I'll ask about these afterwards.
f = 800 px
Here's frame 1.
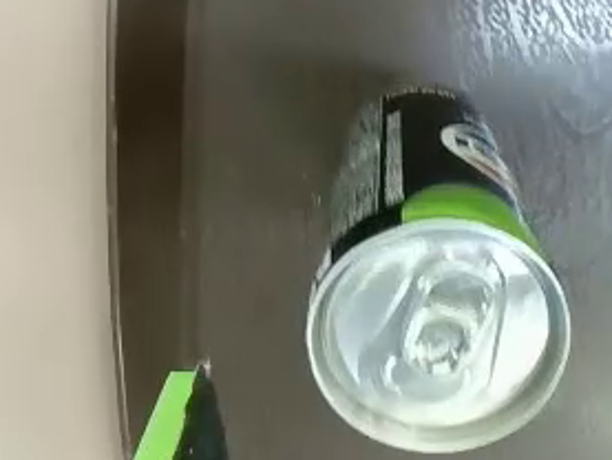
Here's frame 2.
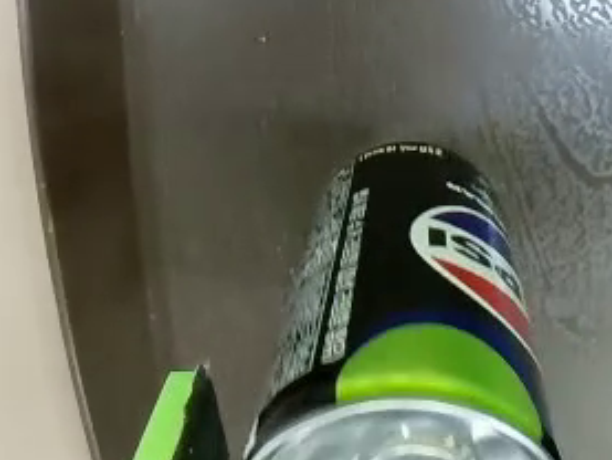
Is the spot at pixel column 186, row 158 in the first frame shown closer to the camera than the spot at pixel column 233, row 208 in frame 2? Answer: nope
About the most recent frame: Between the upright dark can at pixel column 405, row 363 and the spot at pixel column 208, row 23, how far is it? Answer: around 0.127m
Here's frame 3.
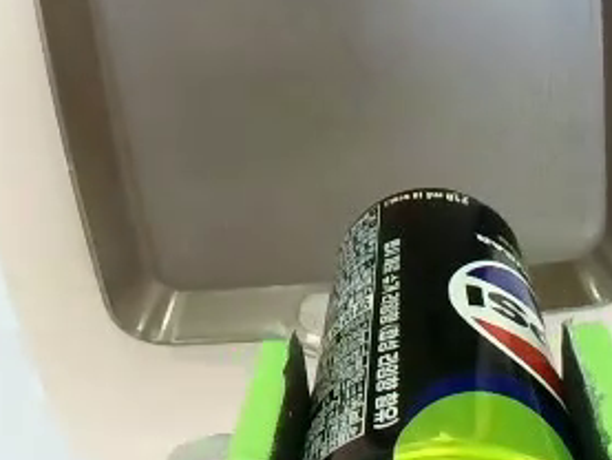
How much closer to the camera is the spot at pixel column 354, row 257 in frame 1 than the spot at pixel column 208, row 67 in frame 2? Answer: 0.065m
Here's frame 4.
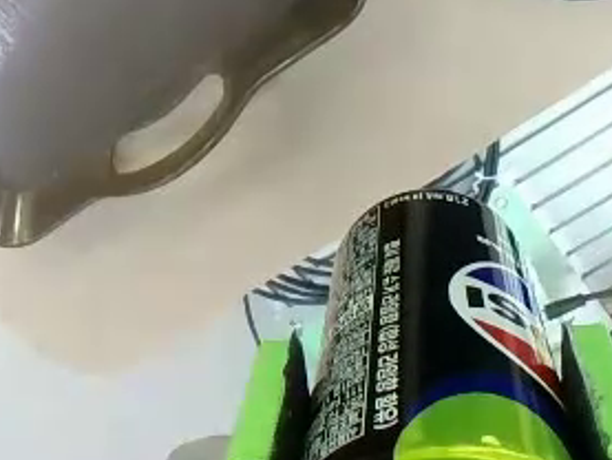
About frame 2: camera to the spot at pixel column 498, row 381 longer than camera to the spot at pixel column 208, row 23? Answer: nope
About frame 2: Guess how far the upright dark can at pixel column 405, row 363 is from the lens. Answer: around 0.118m
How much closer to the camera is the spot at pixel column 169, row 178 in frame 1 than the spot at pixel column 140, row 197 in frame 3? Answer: 0.152m
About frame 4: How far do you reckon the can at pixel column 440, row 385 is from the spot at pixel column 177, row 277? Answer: around 0.388m
